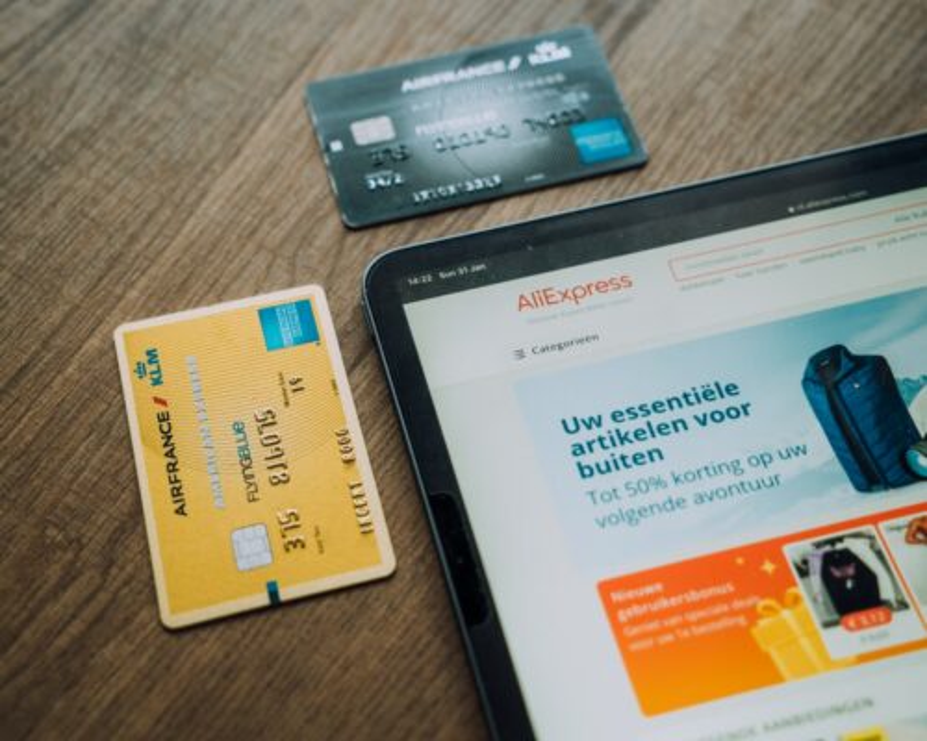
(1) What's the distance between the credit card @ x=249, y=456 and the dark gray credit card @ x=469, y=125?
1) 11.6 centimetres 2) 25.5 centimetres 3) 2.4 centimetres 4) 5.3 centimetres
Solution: 1) 11.6 centimetres
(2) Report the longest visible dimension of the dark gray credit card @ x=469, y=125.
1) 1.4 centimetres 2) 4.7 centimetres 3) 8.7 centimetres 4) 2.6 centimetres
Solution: 3) 8.7 centimetres
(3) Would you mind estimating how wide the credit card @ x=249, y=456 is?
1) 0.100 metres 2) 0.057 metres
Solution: 2) 0.057 metres
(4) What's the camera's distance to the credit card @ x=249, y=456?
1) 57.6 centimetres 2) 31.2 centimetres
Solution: 2) 31.2 centimetres
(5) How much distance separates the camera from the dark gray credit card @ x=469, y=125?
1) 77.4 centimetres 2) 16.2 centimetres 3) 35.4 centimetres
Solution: 3) 35.4 centimetres
